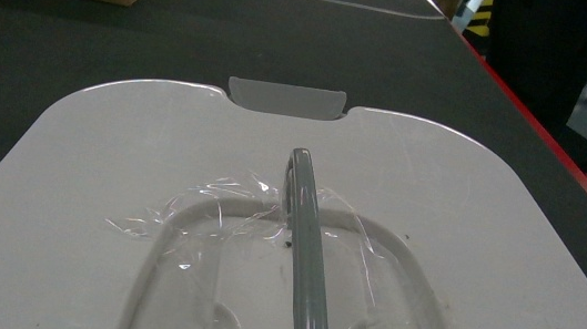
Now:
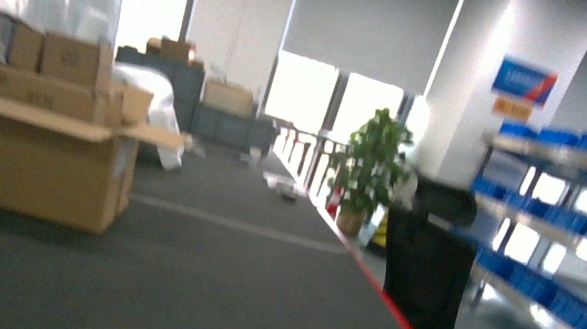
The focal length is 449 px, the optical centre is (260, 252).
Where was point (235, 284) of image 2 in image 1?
[296, 56]
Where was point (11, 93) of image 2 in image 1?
out of view
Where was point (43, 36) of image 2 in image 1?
out of view
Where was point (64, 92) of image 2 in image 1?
out of view
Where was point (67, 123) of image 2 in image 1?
out of view
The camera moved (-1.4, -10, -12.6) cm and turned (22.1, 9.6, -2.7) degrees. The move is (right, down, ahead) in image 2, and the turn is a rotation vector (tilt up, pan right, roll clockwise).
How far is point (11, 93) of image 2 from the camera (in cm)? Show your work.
Match in image 1: out of view, so can't triangulate
Estimated depth: about 100.9 cm
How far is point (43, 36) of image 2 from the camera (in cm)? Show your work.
Match in image 1: out of view, so can't triangulate
Estimated depth: about 106.1 cm
